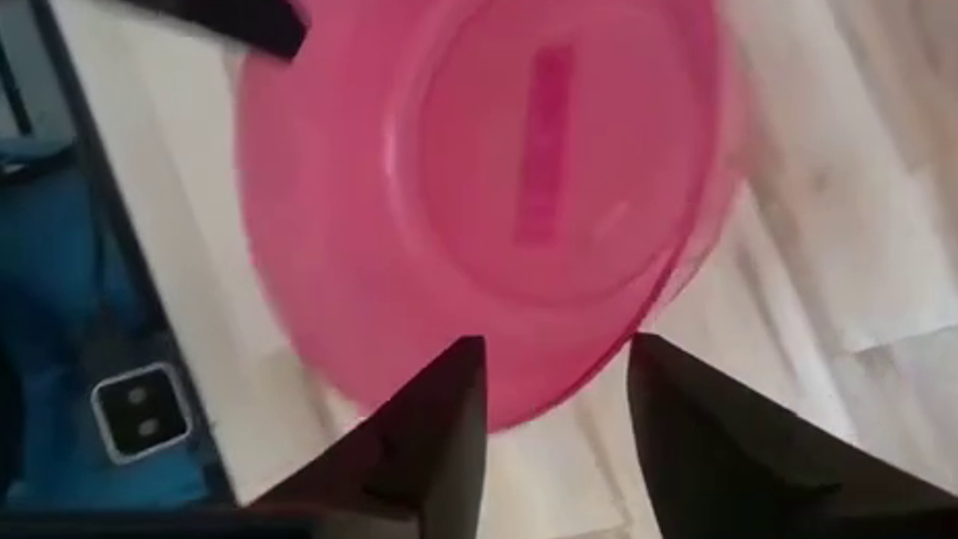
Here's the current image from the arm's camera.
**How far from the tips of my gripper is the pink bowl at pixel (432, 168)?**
8.5 cm in a straight line.

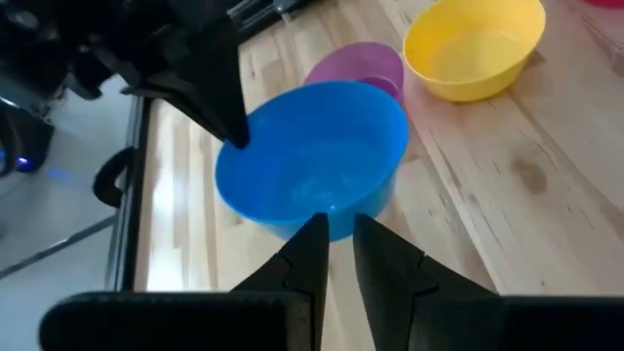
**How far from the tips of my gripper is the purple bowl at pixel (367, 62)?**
31.0 cm in a straight line.

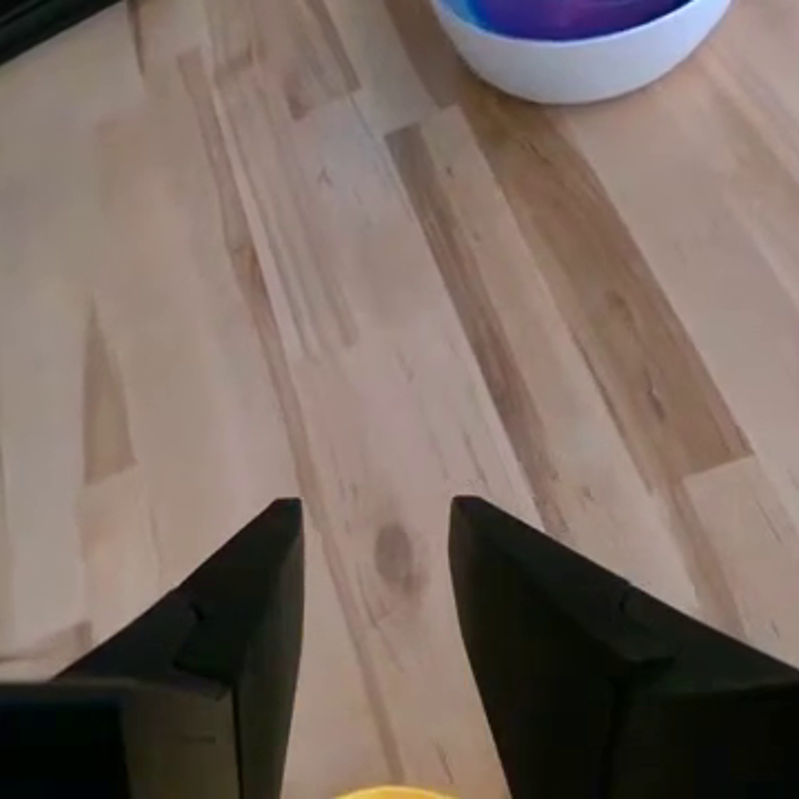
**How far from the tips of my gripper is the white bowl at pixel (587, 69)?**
30.3 cm in a straight line.

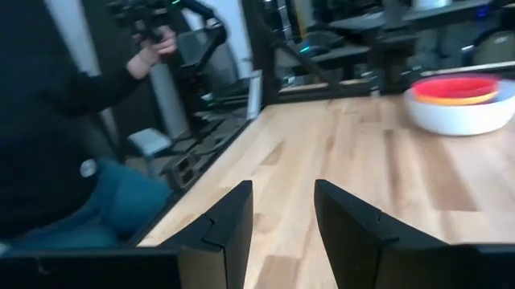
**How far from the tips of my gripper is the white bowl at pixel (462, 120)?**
42.9 cm in a straight line.

